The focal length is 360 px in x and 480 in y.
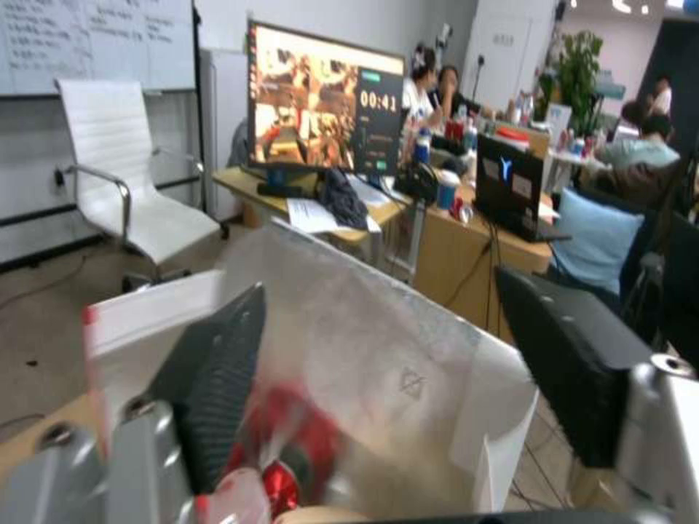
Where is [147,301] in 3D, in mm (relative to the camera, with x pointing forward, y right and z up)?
(310, -177, -24)

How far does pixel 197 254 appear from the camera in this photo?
8.147 feet

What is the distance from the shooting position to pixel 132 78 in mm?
2101

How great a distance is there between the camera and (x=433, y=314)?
11.86 inches

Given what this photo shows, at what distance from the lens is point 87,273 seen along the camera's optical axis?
213.0cm

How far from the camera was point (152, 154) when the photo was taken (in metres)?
1.980

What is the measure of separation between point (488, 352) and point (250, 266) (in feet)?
0.746

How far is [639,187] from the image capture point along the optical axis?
2523 millimetres

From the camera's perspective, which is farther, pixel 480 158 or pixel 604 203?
pixel 604 203

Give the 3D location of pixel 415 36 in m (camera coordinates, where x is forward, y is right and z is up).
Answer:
(5.099, 0.968, 2.486)

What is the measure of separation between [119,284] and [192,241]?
0.734m

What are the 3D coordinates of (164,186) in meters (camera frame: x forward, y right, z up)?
(2.404, -1.252, 0.401)

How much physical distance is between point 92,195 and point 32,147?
73.3 cm

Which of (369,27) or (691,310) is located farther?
(369,27)

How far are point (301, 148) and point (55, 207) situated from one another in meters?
1.813

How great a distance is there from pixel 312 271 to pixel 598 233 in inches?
92.47

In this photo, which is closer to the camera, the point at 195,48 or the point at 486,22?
the point at 195,48

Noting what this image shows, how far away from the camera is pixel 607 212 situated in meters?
2.090

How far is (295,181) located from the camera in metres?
1.464

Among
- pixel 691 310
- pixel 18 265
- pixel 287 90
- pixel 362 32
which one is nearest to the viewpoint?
pixel 287 90

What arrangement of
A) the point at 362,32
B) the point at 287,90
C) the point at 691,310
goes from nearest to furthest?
the point at 287,90 → the point at 691,310 → the point at 362,32

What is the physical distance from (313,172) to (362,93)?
0.943 feet

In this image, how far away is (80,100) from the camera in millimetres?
1572
